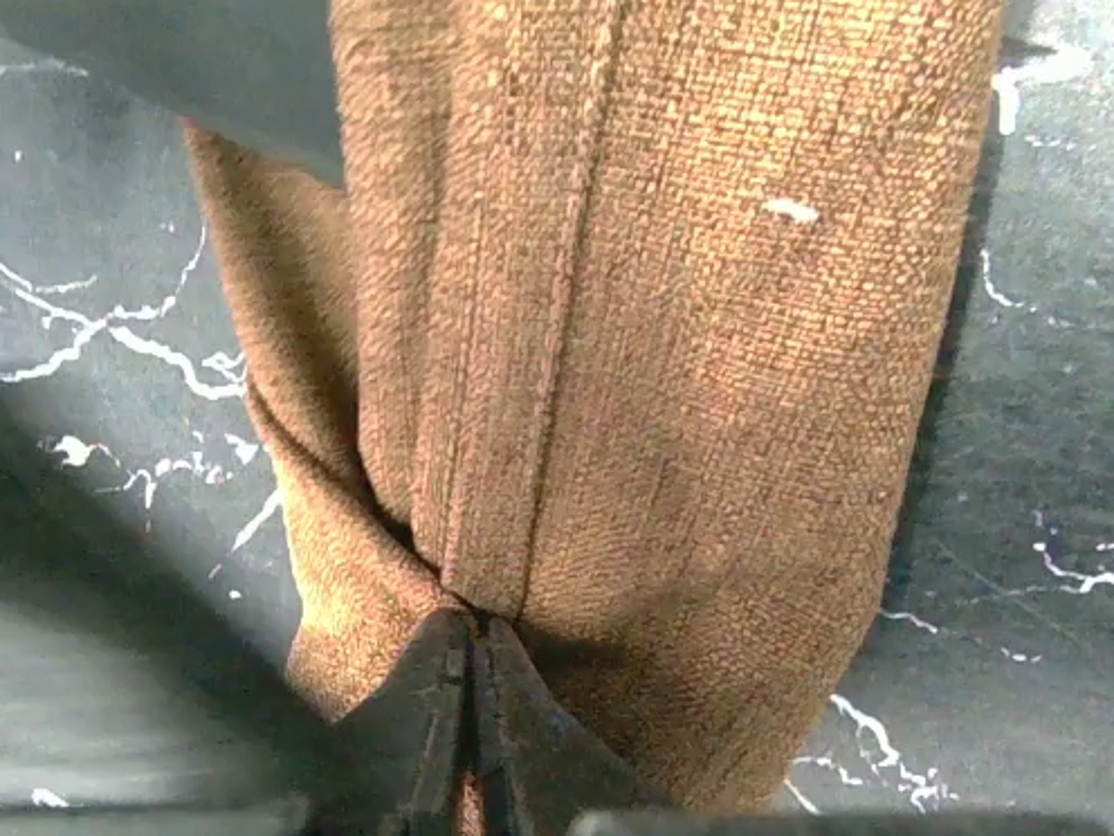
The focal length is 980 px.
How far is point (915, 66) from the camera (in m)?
0.10
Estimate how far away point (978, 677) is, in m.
0.13
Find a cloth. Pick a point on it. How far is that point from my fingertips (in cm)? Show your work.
Where the fingertips would meet: at (470, 630), depth ≈ 14.9 cm
Cloth: at (591, 331), depth ≈ 11.6 cm
Ahead = object depth − fingertip depth = 11.6 − 14.9 = -3.3 cm
Right of the fingertips ≈ 1.5 cm
Down from the fingertips ≈ -3.9 cm
Distance = √(ahead² + right² + down²) = √((-3.3)² + 1.5² + (-3.9)²) = 5.3 cm
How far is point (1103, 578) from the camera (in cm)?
11.9
